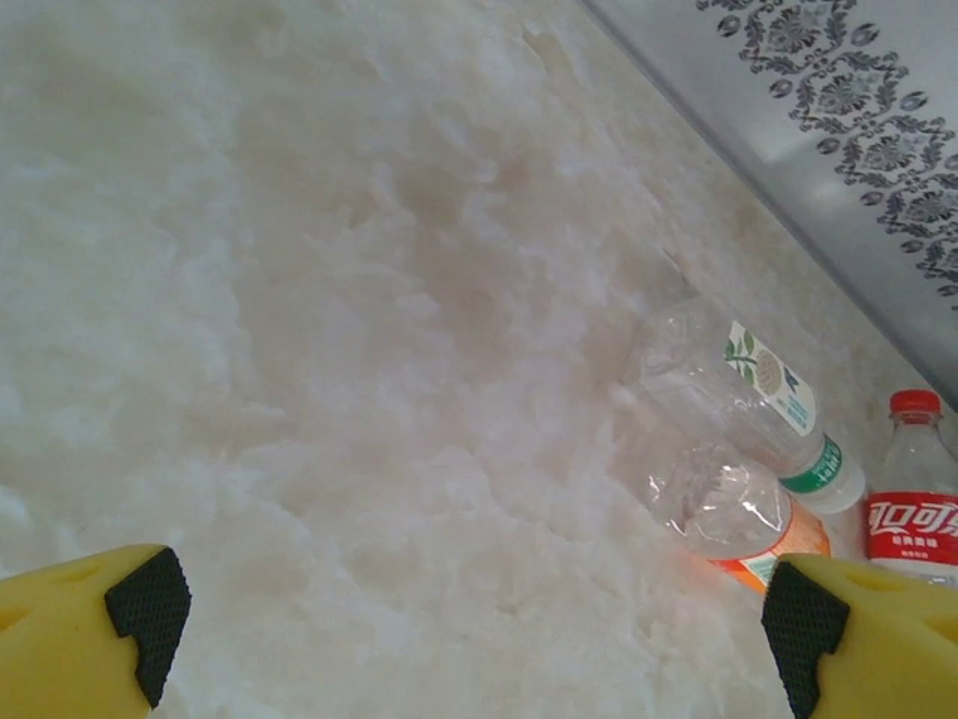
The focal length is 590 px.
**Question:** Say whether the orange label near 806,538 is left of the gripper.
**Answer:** No

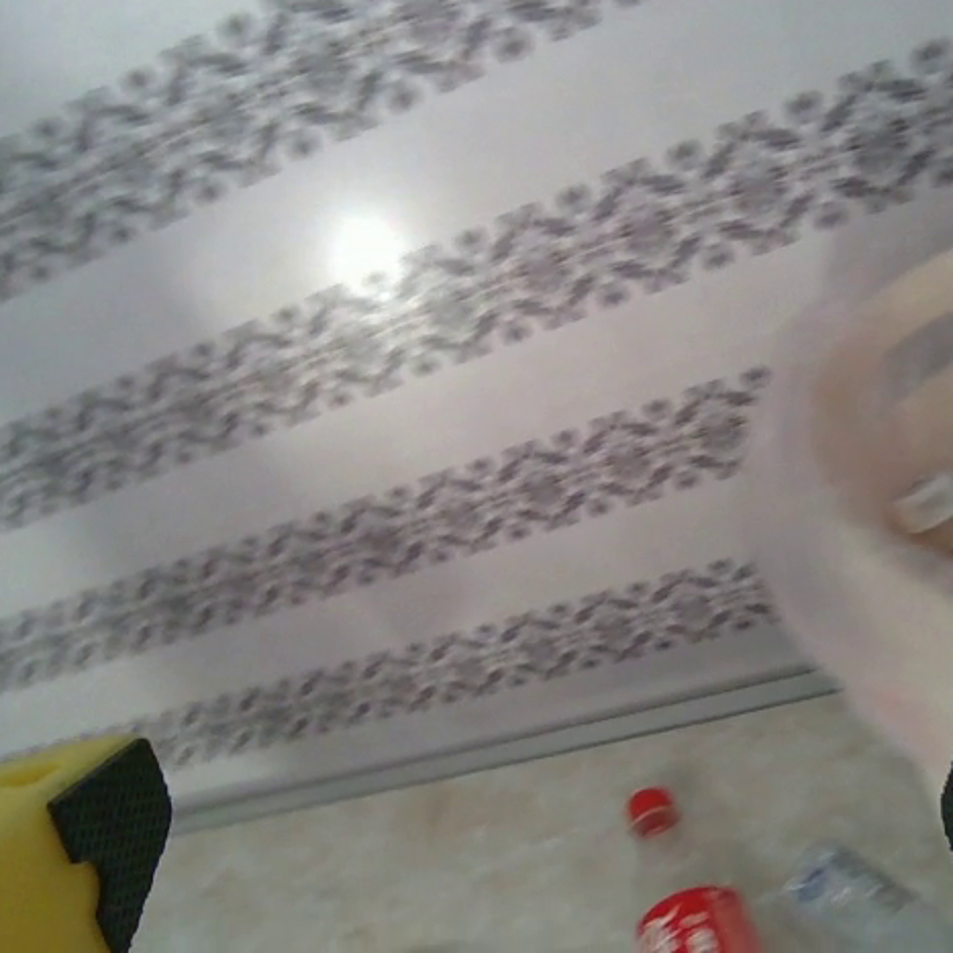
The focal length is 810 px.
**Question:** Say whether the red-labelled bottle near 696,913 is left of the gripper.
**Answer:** No

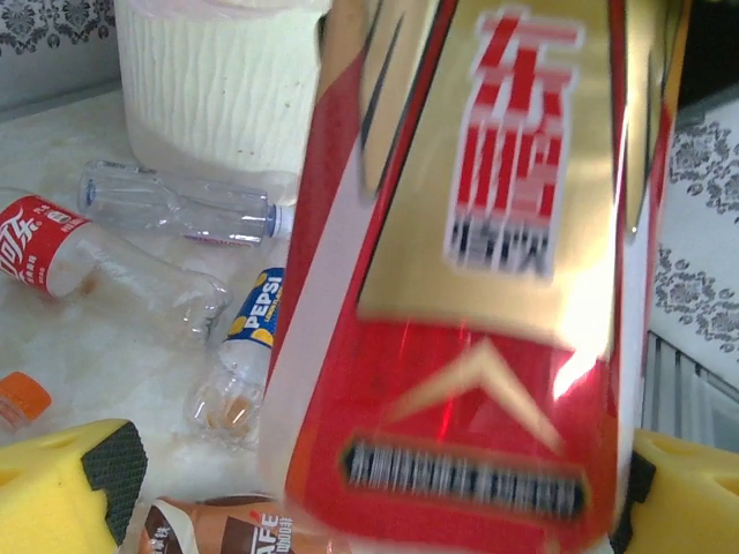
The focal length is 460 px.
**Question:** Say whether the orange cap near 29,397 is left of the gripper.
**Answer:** Yes

